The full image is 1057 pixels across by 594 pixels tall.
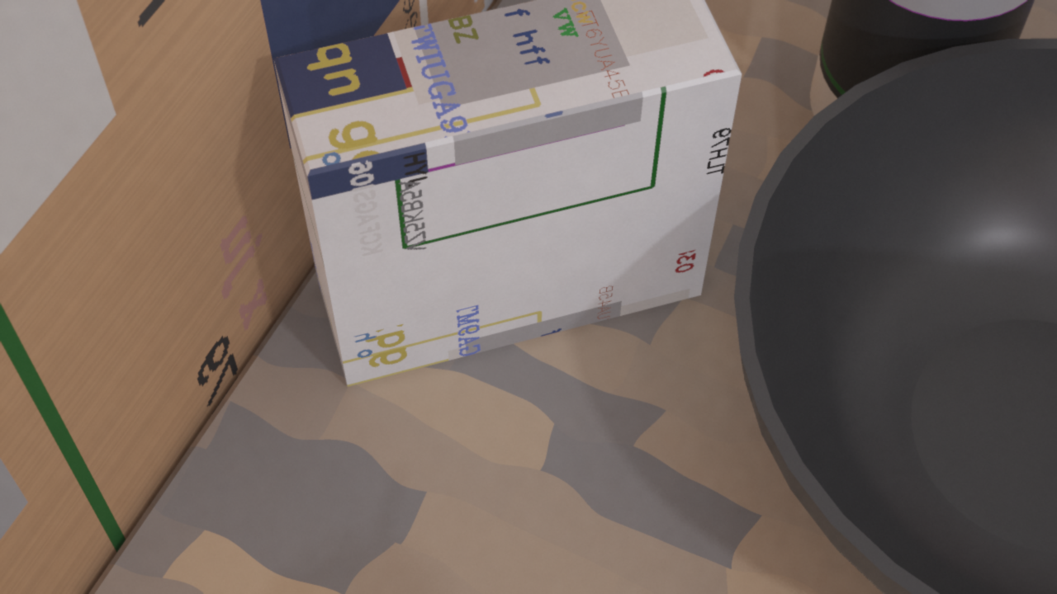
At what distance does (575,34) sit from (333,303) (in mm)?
74

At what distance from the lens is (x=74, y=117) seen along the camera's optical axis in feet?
0.817

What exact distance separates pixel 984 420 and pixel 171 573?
178mm

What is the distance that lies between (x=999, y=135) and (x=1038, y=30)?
71 millimetres

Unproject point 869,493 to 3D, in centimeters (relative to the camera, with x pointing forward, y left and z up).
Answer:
(32.0, -7.1, -4.1)

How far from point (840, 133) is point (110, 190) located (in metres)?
0.153

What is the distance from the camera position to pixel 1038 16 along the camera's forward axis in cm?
40.6

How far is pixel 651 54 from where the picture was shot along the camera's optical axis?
0.293 m

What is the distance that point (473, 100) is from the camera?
0.939 feet

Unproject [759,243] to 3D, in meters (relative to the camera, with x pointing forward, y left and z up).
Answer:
(0.308, -0.047, 0.011)

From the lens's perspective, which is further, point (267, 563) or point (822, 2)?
point (822, 2)

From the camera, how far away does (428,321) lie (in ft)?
1.083

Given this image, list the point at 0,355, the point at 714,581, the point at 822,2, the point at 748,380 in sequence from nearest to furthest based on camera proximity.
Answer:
1. the point at 0,355
2. the point at 748,380
3. the point at 714,581
4. the point at 822,2

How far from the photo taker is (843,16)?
1.160 feet

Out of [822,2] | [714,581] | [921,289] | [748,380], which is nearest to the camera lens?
[748,380]

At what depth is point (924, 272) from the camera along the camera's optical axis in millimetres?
351

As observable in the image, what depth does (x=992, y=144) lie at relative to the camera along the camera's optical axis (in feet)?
1.141

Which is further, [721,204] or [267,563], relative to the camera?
[721,204]

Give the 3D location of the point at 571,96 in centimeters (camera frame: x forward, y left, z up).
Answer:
(28.7, -0.8, 3.8)

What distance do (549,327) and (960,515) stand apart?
9.8 centimetres

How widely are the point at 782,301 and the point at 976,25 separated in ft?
0.247

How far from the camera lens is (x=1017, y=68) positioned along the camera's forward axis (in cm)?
33.7
